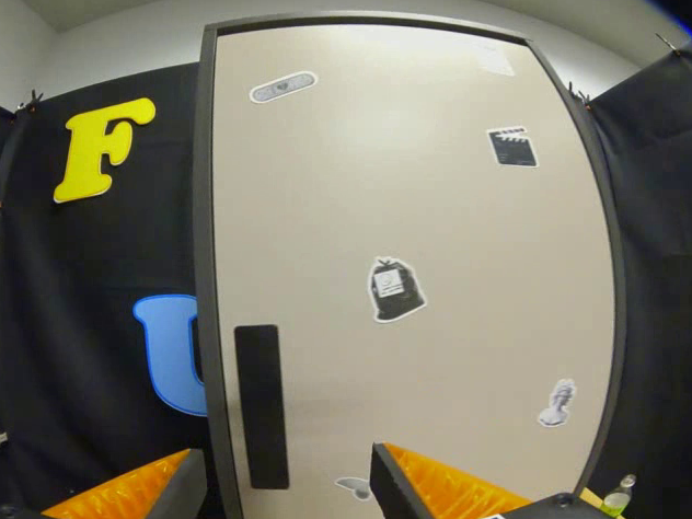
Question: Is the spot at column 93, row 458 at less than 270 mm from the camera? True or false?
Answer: False.

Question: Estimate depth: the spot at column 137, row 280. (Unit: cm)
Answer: Somewhere near 69.6 cm.

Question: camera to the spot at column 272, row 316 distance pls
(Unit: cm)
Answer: 25.2 cm.

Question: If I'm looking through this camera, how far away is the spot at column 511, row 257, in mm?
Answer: About 268 mm from the camera.

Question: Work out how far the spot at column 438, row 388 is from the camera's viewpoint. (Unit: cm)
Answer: Roughly 25.0 cm.

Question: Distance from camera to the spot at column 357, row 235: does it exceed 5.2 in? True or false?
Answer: True.

